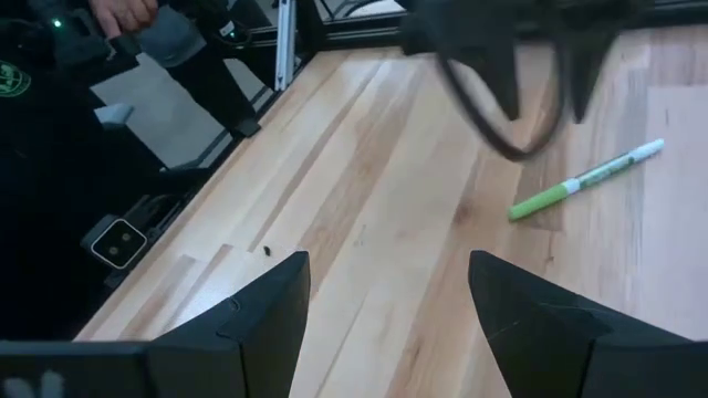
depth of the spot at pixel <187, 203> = 446mm
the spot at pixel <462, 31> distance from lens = 190mm
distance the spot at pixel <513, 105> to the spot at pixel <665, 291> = 159mm
